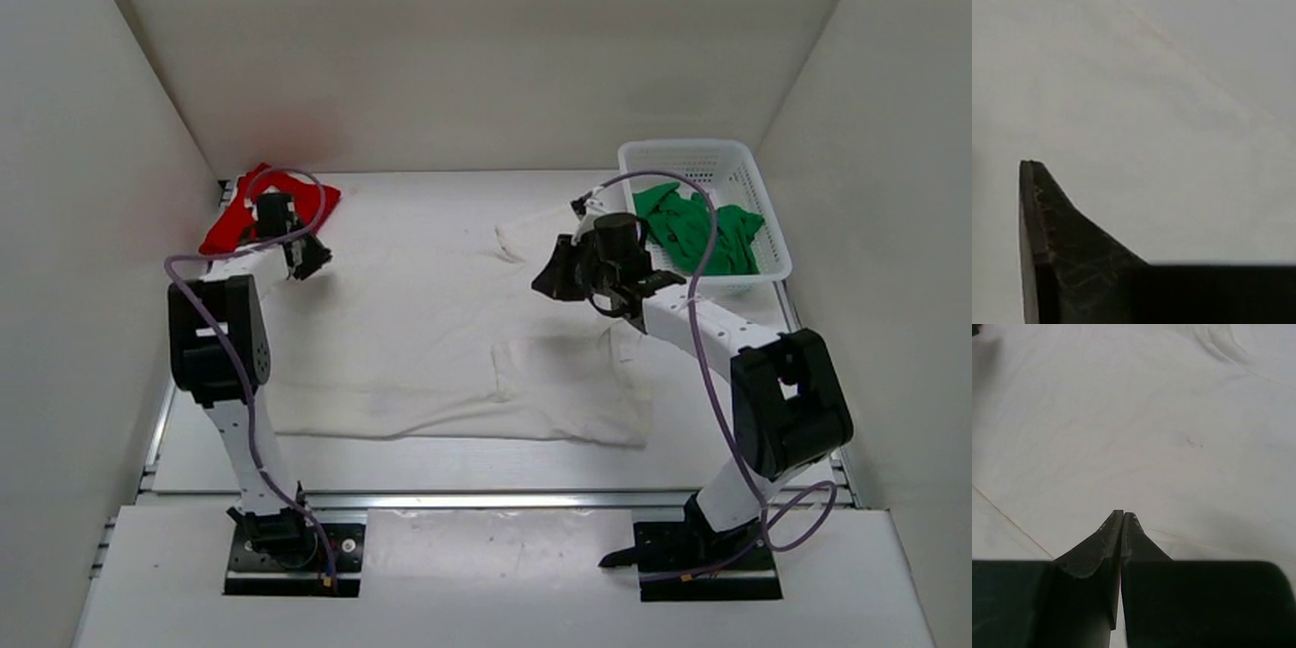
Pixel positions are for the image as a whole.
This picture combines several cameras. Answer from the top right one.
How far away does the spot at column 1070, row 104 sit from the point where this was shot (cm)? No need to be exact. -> Approximately 19 centimetres
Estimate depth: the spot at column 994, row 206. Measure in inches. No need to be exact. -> Approximately 7 inches
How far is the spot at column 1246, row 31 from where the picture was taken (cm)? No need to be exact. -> Approximately 22 centimetres
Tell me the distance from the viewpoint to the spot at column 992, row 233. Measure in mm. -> Approximately 189 millimetres
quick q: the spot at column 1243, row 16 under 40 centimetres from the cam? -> Yep
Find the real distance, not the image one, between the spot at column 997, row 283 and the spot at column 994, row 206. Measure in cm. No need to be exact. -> Approximately 3 centimetres
